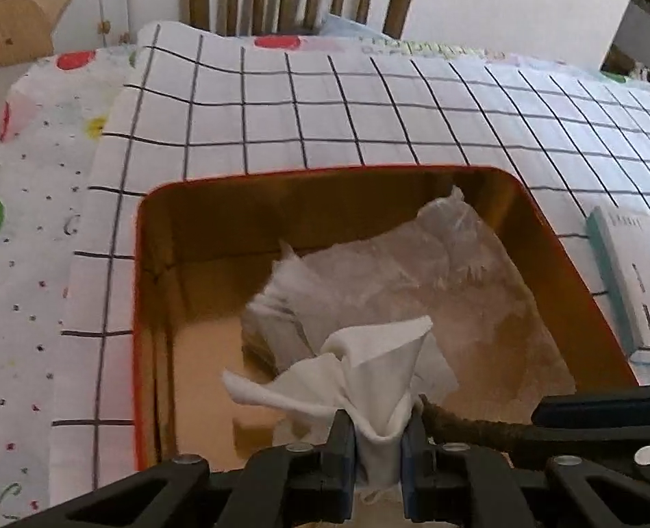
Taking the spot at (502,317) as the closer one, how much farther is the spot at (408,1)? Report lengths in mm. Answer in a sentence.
The spot at (408,1) is farther by 675 millimeters.
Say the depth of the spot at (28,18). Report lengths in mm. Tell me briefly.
Roughly 385 millimeters.
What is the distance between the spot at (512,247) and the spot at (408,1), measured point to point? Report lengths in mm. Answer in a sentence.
I get 825 millimeters.
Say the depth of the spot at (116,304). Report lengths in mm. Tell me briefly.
About 241 millimeters.
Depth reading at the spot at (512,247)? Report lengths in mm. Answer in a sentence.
That's 245 millimeters.
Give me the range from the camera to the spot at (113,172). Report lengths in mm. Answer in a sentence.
The spot at (113,172) sits about 291 millimeters away.
